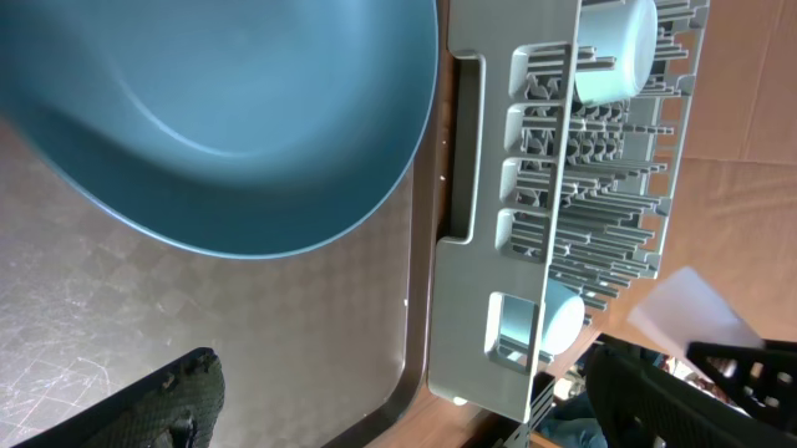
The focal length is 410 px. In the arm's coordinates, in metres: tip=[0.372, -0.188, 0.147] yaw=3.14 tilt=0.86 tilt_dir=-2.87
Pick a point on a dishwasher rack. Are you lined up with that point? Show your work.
Dishwasher rack: pixel (557, 207)
Where the gripper would land if it went straight down: (161, 240)
Offset right in the image ~ 0.226 m
Offset up in the image ~ -0.003 m
Image right, in the arm's axes = (cos(yaw), sin(yaw)) = (cos(3.14), sin(3.14)) = (-1.000, 0.002)
Image up, in the arm's axes = (-sin(yaw), cos(yaw)) = (-0.002, -1.000)
Move = offset right * image right + offset up * image up = 0.226 * (-1.000, 0.002) + (-0.003) * (-0.002, -1.000) = (-0.226, 0.003) m
Target = tip + move = (0.372, -0.188) + (-0.226, 0.003) = (0.146, -0.185) m
Length of the move = sqrt((-0.226)**2 + 0.003**2) = 0.226 m
Lined up (within 0.02 m)? 0.226 >= 0.02, so no
